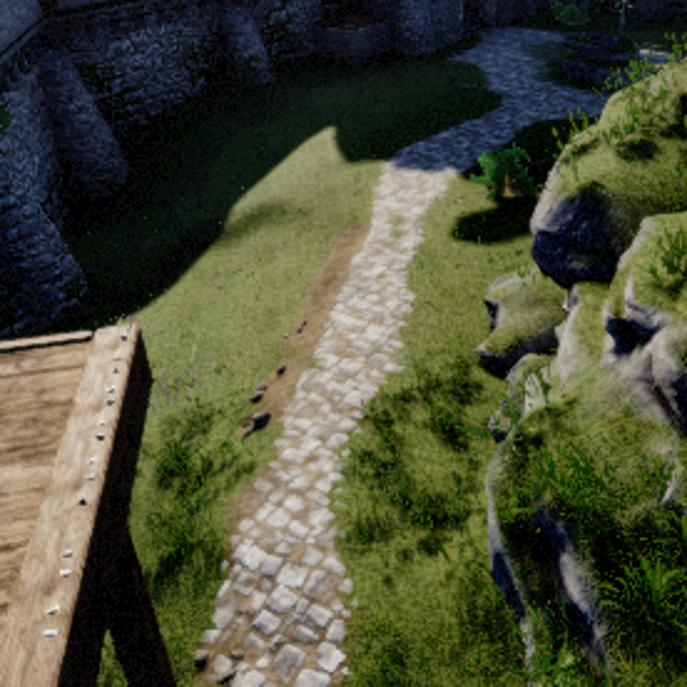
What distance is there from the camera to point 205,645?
11.6 m

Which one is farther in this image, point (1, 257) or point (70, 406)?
point (1, 257)

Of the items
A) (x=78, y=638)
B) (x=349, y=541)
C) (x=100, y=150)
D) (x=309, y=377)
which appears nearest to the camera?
(x=78, y=638)

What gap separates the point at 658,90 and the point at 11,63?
1846 centimetres

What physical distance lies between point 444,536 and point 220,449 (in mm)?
4225

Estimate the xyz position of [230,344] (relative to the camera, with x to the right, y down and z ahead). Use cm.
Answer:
(-240, -5, 1882)

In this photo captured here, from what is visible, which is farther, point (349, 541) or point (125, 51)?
point (125, 51)

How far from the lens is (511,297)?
15848mm

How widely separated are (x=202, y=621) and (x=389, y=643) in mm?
2834

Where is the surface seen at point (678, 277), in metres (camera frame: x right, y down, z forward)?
(3.68, -0.72, 8.22)

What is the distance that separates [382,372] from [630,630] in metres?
8.88

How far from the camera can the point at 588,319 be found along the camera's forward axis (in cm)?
985

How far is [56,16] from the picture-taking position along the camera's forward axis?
27.5 meters

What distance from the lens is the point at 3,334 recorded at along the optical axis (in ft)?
71.7

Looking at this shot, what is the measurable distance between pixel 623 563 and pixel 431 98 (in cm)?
2562

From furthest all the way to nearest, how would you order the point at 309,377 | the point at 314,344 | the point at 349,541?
the point at 314,344, the point at 309,377, the point at 349,541

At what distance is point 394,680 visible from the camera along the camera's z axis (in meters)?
10.2

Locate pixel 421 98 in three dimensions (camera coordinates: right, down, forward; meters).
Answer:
(3.13, -9.54, 30.09)

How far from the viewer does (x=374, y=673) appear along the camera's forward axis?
10.3m

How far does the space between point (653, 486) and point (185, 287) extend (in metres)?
17.4

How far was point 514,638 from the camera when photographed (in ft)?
31.4

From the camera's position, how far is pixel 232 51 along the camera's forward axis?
1305 inches
